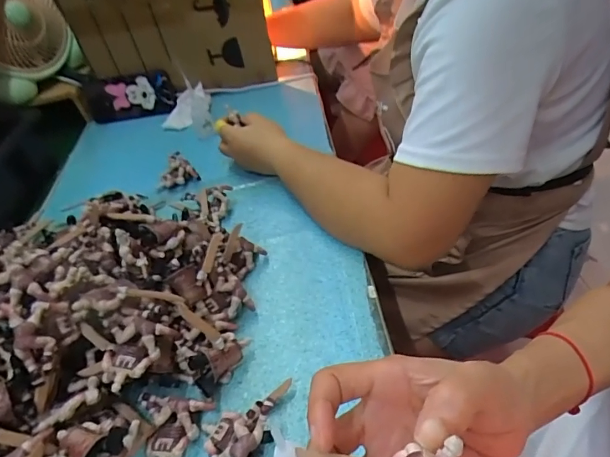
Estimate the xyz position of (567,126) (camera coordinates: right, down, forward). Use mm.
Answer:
(302, -118, 481)

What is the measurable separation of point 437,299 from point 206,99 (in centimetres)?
51.6

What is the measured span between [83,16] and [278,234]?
19.44 inches

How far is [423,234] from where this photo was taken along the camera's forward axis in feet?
1.431

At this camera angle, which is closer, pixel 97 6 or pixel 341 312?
pixel 341 312

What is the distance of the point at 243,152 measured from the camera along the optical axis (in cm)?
59.7

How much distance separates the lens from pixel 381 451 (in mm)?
217

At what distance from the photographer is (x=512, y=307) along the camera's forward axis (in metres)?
0.627

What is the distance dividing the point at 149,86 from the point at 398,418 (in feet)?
2.360

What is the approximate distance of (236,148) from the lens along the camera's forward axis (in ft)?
1.963

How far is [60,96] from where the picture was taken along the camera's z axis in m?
0.796

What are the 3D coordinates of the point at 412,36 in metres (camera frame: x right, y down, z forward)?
(0.110, -0.197, 0.440)

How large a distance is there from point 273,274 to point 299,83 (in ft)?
1.487

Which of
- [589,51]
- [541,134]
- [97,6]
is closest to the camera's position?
[589,51]

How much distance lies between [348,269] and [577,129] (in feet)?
1.035

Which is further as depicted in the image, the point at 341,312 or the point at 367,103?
the point at 367,103

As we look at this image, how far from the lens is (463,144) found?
395 millimetres

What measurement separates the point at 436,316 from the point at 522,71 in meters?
0.361

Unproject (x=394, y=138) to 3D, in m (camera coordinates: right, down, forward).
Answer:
(0.119, -0.120, 0.571)

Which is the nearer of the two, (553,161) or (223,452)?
(223,452)

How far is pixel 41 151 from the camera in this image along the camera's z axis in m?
0.718

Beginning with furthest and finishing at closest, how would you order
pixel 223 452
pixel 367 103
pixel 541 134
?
pixel 367 103, pixel 541 134, pixel 223 452

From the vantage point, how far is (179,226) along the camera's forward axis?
46.6cm
